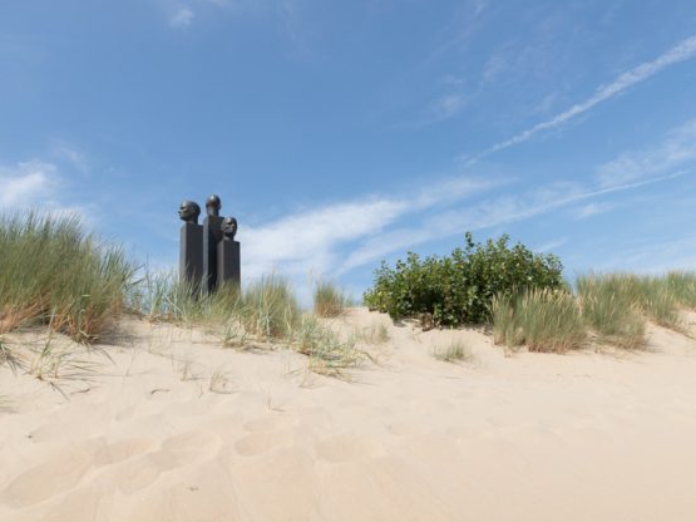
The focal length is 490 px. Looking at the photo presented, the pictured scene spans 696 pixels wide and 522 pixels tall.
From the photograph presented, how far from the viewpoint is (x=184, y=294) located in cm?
660

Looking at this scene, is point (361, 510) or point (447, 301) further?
point (447, 301)

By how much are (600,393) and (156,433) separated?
4312 millimetres

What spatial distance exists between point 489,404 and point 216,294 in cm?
486

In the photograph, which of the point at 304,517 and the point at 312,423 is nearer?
the point at 304,517

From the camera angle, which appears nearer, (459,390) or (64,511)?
(64,511)

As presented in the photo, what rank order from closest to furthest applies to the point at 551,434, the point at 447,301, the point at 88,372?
the point at 551,434
the point at 88,372
the point at 447,301

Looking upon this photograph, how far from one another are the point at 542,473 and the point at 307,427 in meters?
1.32

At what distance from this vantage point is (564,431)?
3.31 meters

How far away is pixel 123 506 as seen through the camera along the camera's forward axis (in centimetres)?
204

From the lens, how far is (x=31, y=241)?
5.61 metres

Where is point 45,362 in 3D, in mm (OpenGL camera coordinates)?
(-2280, -765, -3765)

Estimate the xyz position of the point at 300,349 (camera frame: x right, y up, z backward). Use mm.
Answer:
(-521, -974, -5432)

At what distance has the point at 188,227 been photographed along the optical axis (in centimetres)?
882

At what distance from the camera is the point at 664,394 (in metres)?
5.10

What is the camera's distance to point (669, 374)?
6.81 meters

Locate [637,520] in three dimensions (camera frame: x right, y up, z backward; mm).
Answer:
(1281, -1147, -2167)

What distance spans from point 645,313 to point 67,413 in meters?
10.5

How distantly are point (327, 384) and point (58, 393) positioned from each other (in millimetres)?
1983

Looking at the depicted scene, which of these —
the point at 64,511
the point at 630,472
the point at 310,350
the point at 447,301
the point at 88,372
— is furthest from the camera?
the point at 447,301

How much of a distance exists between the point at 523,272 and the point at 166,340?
6.40 m

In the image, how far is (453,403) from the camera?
387cm

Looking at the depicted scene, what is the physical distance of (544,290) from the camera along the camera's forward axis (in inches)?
343
